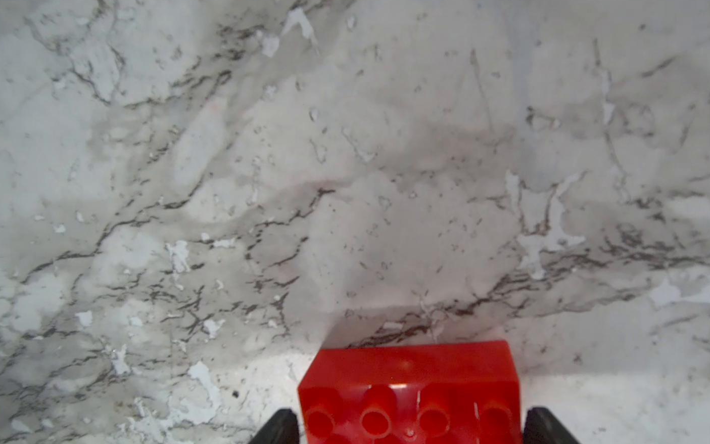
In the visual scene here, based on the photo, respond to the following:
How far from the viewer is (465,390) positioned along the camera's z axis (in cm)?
8.7

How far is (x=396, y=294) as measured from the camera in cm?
10.7

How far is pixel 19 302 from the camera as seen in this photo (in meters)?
0.143

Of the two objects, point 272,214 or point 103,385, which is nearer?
point 272,214

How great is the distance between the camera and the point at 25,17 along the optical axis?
0.388 feet

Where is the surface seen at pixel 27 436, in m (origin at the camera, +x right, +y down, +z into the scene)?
(-0.135, 0.084, 0.159)

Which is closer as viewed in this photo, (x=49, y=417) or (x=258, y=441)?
(x=258, y=441)

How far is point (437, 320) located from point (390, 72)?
7.0 centimetres

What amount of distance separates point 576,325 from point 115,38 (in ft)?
0.521

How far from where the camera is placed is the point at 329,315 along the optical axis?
0.114 m

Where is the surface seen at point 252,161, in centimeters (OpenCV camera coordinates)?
(-3.0, -1.7, 11.0)

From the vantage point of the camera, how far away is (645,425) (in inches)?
3.73

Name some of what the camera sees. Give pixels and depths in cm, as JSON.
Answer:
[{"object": "long red brick", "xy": [410, 398], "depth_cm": 9.1}]

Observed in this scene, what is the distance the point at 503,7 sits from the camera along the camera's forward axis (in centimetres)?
8.4

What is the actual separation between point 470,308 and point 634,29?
8.1 cm

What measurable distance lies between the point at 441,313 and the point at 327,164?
5.5 centimetres

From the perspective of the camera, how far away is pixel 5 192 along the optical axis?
5.28 inches

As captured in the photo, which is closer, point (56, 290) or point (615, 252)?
point (615, 252)
